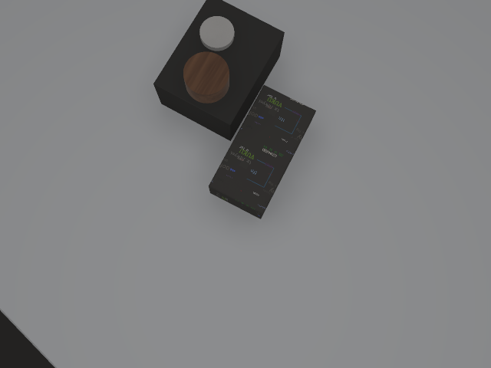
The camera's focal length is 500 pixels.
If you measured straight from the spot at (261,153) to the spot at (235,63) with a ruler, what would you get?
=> 3 inches
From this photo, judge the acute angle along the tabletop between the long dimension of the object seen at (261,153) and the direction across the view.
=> 63 degrees
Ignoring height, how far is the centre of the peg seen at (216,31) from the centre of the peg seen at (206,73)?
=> 2 inches
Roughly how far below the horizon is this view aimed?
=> 79 degrees
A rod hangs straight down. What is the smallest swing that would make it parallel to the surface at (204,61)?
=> 90 degrees
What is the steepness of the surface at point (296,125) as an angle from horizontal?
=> 0 degrees
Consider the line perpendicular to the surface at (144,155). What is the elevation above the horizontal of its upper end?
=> 90 degrees
